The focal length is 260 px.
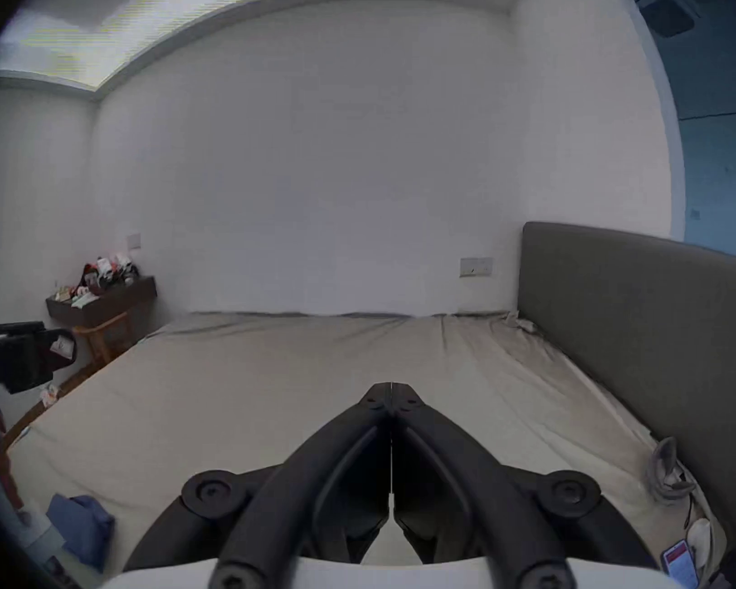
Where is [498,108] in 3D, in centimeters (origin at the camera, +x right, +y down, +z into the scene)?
(64.9, -94.6, 96.9)

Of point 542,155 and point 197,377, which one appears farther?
point 542,155

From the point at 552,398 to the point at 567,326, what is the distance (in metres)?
0.341

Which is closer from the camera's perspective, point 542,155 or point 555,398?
point 555,398

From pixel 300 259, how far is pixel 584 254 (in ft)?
4.069

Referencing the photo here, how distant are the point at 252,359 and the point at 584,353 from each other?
4.004 feet

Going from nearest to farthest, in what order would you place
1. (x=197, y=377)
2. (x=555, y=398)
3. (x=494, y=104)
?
1. (x=555, y=398)
2. (x=197, y=377)
3. (x=494, y=104)

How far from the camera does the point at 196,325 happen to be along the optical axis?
119.8cm

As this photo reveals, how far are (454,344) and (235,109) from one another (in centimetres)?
160.9

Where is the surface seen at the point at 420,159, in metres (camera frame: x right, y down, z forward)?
(0.241, -0.635, 1.092)

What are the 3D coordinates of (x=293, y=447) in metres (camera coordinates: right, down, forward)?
(-0.186, 0.369, 0.542)

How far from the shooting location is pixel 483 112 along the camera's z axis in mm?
987

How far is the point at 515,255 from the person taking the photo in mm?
1195

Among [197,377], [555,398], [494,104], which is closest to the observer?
[555,398]

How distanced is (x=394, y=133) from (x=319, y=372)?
108.3 centimetres

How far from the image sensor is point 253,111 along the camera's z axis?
3.428 ft

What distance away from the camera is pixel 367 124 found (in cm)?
105.2

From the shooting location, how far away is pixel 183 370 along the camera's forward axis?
81.4cm

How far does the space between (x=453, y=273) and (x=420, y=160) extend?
1.910 feet

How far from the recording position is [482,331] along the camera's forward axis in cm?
107.9

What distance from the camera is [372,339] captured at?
3.553ft

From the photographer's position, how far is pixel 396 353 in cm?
96.0

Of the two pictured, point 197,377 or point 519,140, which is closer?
point 197,377
